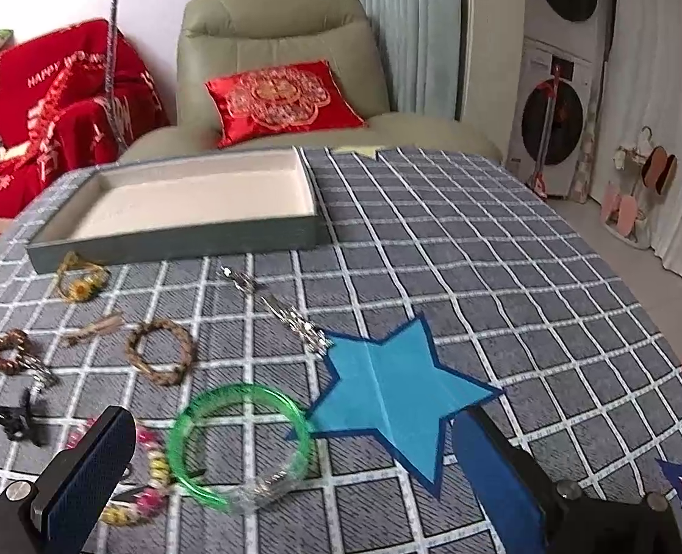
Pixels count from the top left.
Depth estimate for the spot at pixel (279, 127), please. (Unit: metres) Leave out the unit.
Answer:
0.941
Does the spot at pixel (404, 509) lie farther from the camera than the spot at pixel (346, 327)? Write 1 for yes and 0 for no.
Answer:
0
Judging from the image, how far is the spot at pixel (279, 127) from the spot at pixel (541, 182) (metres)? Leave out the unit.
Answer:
1.243
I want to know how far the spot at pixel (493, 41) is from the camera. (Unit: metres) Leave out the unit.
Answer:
1.074
